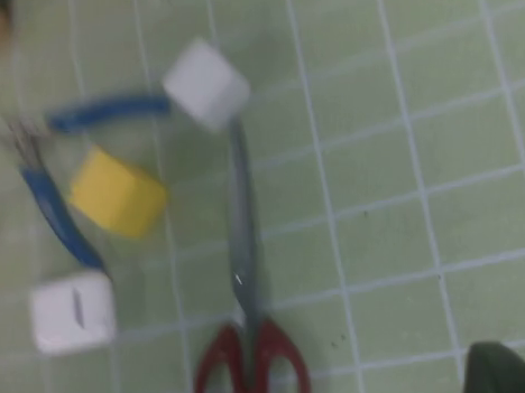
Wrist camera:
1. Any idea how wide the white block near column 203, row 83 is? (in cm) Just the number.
3.1
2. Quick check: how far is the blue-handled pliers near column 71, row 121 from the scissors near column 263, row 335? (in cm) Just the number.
18.7
